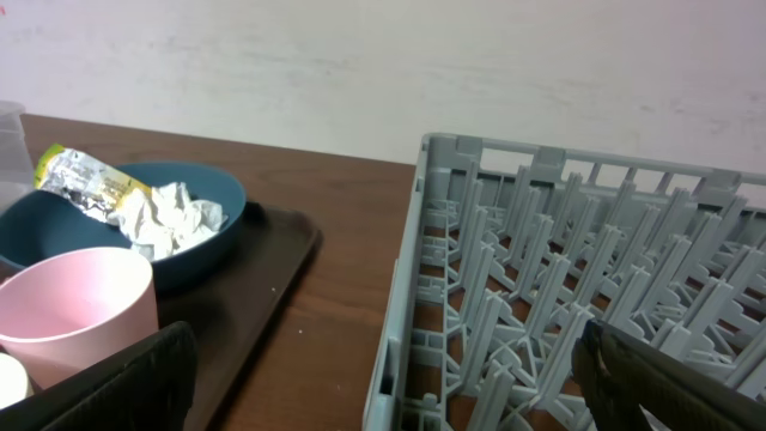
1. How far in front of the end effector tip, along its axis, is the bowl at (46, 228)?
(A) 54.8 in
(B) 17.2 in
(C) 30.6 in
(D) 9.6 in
D
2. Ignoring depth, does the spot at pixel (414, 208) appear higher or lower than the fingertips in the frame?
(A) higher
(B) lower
A
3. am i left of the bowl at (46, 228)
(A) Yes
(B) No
B
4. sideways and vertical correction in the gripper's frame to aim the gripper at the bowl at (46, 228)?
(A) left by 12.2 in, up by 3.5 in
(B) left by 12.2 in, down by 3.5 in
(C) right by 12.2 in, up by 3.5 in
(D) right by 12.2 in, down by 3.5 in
B
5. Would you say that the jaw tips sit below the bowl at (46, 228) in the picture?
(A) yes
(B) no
A
